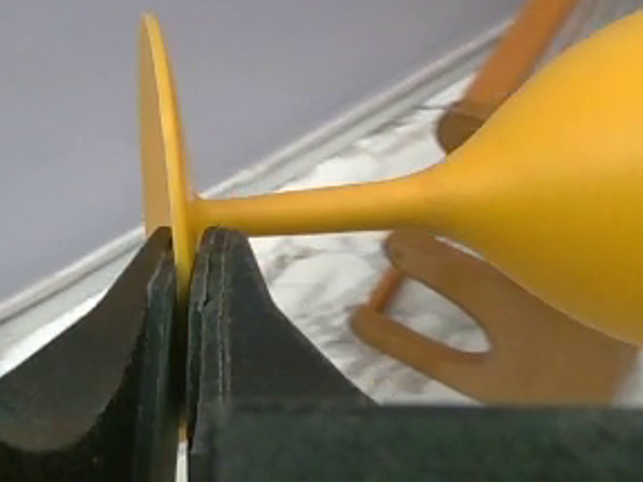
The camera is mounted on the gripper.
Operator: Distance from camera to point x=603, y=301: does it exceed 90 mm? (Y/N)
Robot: Y.
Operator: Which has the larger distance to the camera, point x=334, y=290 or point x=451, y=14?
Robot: Point x=451, y=14.
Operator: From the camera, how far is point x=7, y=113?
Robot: 631 mm.
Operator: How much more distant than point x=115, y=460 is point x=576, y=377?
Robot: 498 mm.
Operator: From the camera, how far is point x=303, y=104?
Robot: 812 mm.
